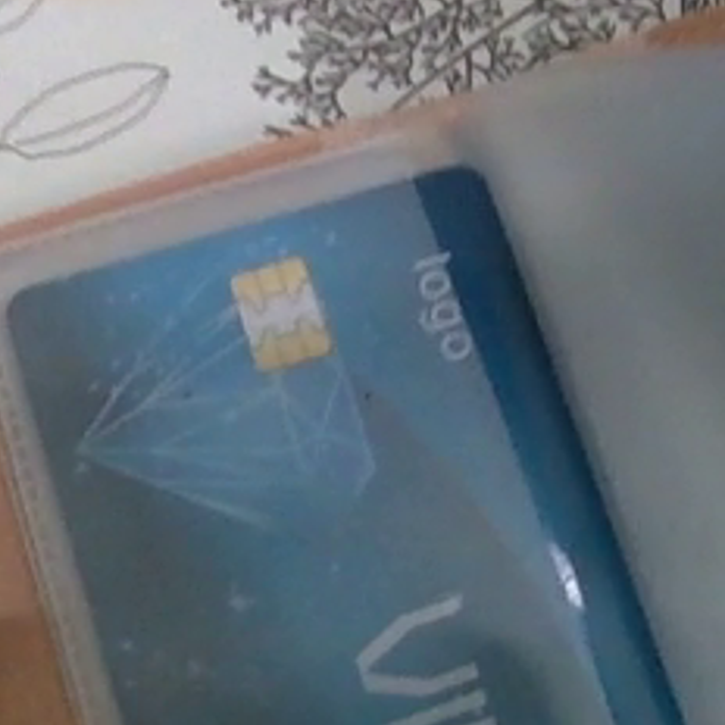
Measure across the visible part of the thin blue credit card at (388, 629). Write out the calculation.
Real size ≈ 5.7 cm
Edges: (119, 715), (619, 556)
Size in the image = √((619 − 119)² + (715 − 556)²) = 525 px
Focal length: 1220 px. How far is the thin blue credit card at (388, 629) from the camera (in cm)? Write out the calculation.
Distance = focal length × real size / size in the image = 1220 × 5.7 / 525 = 13.2 cm
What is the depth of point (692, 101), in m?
0.143
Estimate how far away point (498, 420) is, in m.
0.135
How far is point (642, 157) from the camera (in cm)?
14.1
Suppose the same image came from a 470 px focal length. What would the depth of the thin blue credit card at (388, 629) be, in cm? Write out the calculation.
Distance = focal length × real size / size in the image = 470 × 5.7 / 525 = 5.1 cm
